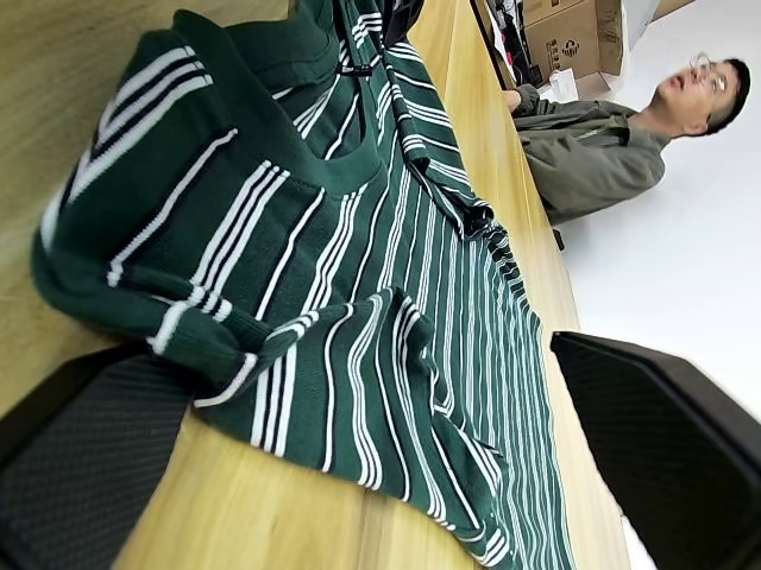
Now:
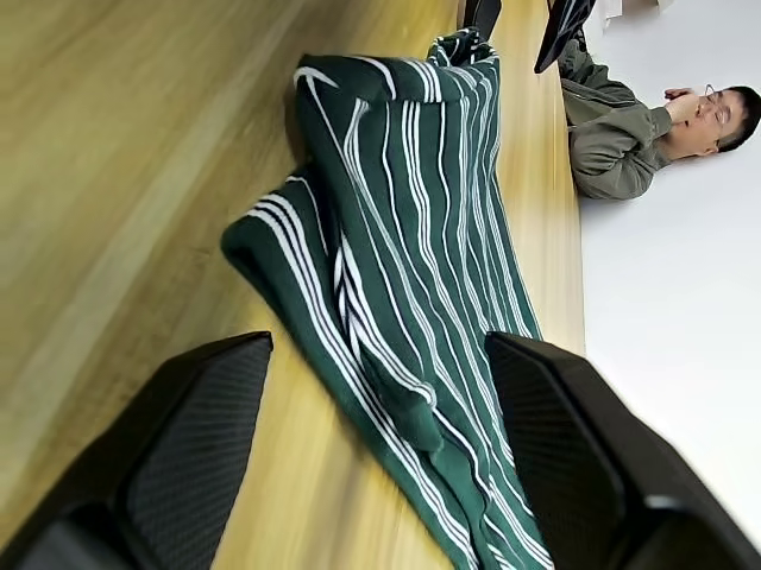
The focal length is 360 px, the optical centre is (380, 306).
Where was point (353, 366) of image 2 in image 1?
moved
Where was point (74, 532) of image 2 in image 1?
on the gripper
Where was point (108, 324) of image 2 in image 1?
out of view
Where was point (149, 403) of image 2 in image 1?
on the gripper
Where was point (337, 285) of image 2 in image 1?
moved
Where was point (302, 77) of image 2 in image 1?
moved
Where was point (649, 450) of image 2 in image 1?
on the gripper
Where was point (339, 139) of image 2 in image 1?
moved
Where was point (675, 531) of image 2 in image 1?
on the gripper
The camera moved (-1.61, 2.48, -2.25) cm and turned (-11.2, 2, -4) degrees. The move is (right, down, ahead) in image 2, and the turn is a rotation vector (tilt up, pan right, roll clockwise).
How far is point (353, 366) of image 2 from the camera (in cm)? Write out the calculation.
Same point in image 1: it moved, so can't triangulate
Depth ≈ 13.0 cm
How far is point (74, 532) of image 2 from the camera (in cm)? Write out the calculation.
Same point in image 1: it moves with the camera, so can't triangulate
Depth ≈ 4.7 cm
